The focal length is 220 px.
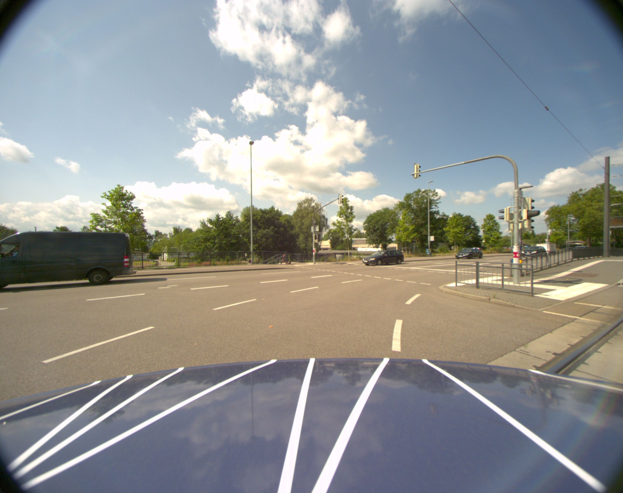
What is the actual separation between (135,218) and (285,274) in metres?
13.7

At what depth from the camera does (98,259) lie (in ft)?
35.3

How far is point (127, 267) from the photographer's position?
37.2 ft

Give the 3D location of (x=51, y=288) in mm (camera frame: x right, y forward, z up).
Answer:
(-12556, 10506, -1916)

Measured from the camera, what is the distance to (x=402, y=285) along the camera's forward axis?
988 centimetres

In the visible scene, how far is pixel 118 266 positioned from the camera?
11.2 metres

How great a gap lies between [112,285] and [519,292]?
1796 centimetres

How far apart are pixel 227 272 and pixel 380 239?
52.6 meters

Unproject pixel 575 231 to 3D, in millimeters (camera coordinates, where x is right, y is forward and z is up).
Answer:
(75278, 62632, 5066)

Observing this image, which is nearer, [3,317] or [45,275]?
[3,317]

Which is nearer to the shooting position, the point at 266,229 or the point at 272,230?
the point at 272,230

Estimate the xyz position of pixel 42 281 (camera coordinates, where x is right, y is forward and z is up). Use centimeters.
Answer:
(-1207, 977, -143)

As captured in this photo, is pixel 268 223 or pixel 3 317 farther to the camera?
pixel 268 223

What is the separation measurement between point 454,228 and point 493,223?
12002 millimetres

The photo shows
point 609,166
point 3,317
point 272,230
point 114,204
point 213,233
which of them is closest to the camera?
point 3,317

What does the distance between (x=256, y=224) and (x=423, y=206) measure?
134 feet

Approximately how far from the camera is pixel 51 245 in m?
9.93

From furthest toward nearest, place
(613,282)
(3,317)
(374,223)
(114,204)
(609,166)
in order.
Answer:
1. (374,223)
2. (609,166)
3. (114,204)
4. (613,282)
5. (3,317)

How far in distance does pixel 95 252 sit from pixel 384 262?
20.9 meters

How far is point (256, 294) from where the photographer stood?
849 centimetres

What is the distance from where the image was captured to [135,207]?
18381 mm

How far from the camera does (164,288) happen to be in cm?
1025

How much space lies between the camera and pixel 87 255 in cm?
1057
